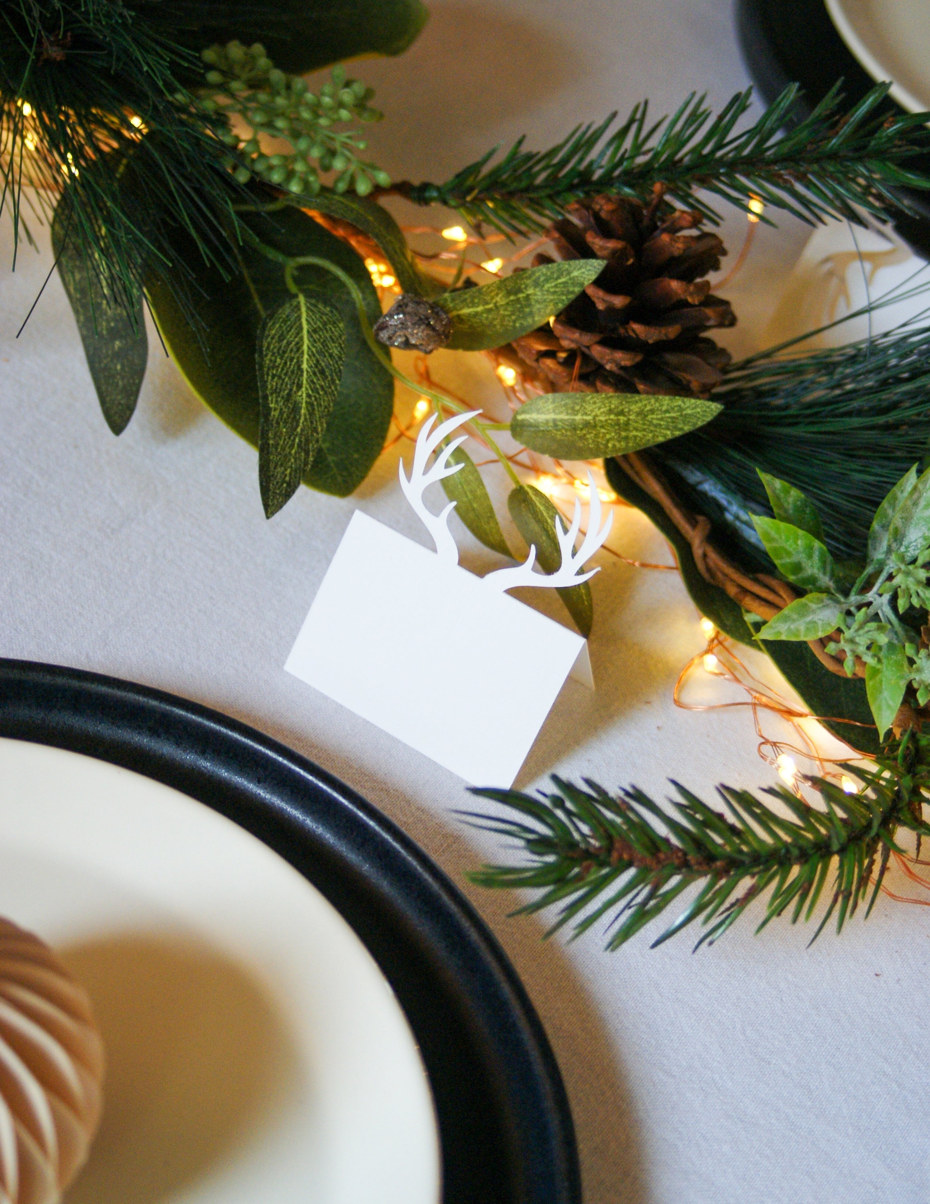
Q1. What is the direct line distance between the surface at (679, 279) and the paper antler silhouette @ (445, 533)?
A) 0.063 m
B) 0.119 m
C) 0.018 m
D) 0.033 m
A1. B

Q2. What is the direct line distance between the brown pine cone @ (632, 305) and the frosted green sprig @ (291, 122)?
A) 0.139 m
B) 0.620 m
C) 0.293 m
A2. A

Q3. What is the direct line distance between the surface at (27, 837) and the antler cutout place card @ (444, 631)?
A) 0.145 m
B) 0.038 m
C) 0.075 m
D) 0.020 m
A3. A

Q4. What is the direct line distance between the surface at (290, 273) and the eucalyptus leaf @ (238, 332)?
A) 0.007 m
B) 0.029 m
C) 0.014 m
A4. B

